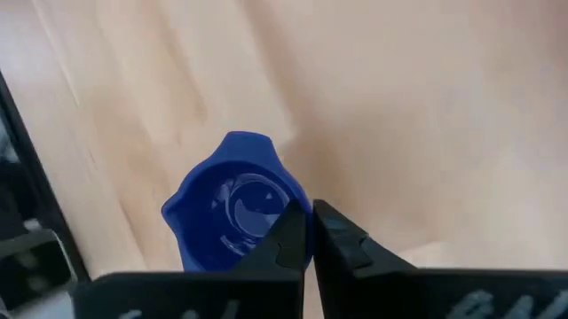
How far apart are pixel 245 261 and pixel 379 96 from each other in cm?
11.6

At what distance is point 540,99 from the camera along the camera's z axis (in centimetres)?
12.8

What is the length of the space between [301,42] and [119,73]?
122 millimetres

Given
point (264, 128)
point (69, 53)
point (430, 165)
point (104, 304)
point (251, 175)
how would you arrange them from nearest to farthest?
point (104, 304), point (251, 175), point (430, 165), point (264, 128), point (69, 53)

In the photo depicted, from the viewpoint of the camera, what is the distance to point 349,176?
155mm

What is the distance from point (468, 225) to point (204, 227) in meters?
0.126

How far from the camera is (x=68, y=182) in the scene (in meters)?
0.213

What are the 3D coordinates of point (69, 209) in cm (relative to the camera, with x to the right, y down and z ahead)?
(-16.0, 3.7, 21.5)

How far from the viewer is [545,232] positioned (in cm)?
13.3

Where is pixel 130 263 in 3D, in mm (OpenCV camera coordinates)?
(-109, 73, 205)

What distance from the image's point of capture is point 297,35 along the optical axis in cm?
15.4

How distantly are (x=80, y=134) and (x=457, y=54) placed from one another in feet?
0.782

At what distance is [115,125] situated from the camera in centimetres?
19.4

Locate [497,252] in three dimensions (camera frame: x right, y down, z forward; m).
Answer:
(0.105, 0.045, 0.139)

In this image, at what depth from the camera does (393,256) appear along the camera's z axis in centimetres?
6.5

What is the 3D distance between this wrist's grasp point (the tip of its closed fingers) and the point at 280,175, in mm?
18

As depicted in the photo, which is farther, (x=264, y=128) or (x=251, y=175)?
(x=264, y=128)

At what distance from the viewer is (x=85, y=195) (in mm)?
209

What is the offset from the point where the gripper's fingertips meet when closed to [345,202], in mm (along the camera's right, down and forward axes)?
(24, 4, 48)

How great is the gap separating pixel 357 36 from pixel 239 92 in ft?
0.231

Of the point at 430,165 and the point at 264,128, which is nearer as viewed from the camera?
the point at 430,165

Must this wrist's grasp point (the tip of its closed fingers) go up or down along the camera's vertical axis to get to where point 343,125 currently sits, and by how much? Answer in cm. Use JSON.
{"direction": "up", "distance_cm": 3.7}

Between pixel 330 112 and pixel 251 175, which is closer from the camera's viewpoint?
pixel 251 175

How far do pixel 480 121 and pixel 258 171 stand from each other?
0.352 feet

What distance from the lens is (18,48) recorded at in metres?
0.211

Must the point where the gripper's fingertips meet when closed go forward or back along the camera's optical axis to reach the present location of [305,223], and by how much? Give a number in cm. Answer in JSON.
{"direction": "back", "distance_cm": 2.5}

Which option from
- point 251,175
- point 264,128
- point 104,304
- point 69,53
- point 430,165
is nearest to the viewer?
point 104,304
